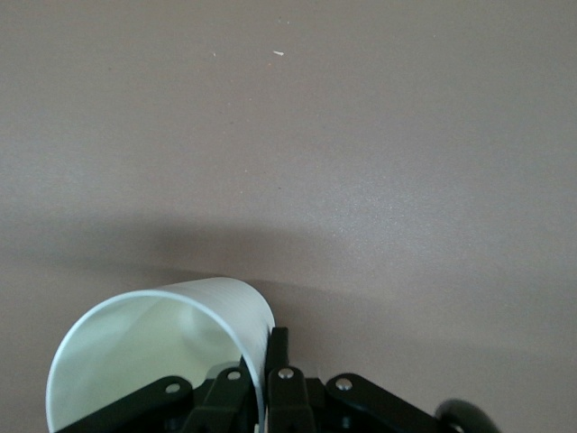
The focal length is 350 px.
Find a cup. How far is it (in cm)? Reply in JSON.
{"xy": [189, 329], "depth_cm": 19.1}
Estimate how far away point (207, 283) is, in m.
0.167
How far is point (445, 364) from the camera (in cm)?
20.0
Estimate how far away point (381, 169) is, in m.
0.205
